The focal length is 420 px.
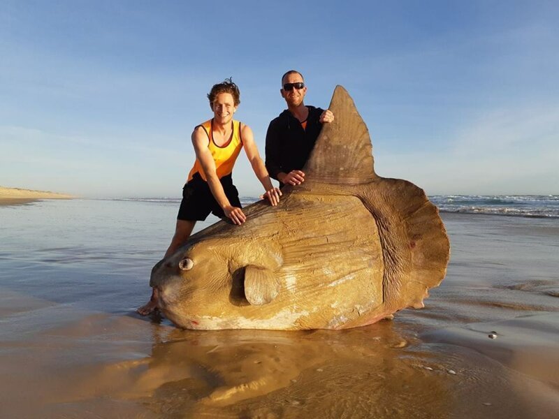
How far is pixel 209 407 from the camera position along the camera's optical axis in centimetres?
211

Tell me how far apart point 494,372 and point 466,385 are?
0.30m

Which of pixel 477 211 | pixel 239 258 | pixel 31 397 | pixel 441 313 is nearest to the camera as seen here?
pixel 31 397

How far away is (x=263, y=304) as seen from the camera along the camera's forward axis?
10.9 ft

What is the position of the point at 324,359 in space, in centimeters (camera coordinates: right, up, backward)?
(31, -101, -284)

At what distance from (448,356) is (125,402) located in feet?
6.82

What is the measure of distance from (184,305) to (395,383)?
5.71 ft

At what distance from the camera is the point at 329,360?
9.23 feet

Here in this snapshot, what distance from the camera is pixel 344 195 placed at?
13.2 feet

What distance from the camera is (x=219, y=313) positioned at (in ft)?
11.2

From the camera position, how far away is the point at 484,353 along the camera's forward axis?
2906 millimetres

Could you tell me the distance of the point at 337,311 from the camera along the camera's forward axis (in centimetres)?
360

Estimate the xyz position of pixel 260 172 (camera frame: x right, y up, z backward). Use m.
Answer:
(-0.20, 0.41, -4.56)

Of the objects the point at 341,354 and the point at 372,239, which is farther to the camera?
the point at 372,239

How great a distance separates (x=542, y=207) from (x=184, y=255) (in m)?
25.4

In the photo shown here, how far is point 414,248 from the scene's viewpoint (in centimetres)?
391

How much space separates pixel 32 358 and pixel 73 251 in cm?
526

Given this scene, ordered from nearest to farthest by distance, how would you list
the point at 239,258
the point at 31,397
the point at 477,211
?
the point at 31,397 → the point at 239,258 → the point at 477,211

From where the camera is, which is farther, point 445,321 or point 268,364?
point 445,321

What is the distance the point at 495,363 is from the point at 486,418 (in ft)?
2.65

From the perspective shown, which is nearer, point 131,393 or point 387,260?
point 131,393

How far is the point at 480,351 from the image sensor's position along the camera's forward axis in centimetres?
295

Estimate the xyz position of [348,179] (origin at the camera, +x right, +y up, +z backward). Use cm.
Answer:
(68, 29, -412)
